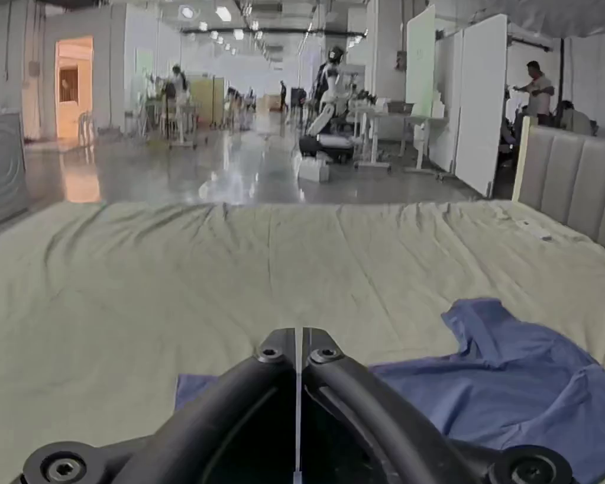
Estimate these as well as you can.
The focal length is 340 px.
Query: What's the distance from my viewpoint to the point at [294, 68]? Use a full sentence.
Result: Seen from the camera, the point at [294, 68] lies at a depth of 707.0 cm.
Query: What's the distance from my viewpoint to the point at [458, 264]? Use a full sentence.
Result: Seen from the camera, the point at [458, 264] lies at a depth of 81.6 cm.
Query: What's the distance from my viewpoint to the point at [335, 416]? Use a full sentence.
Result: Seen from the camera, the point at [335, 416] lies at a depth of 8.2 cm.
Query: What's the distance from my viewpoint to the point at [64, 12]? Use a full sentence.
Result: Seen from the camera, the point at [64, 12] lies at a depth of 499.4 cm.
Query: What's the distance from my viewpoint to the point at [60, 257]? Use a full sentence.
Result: Seen from the camera, the point at [60, 257] lies at a depth of 73.3 cm.
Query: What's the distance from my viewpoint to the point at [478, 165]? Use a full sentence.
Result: Seen from the camera, the point at [478, 165] lies at a depth of 301.0 cm.
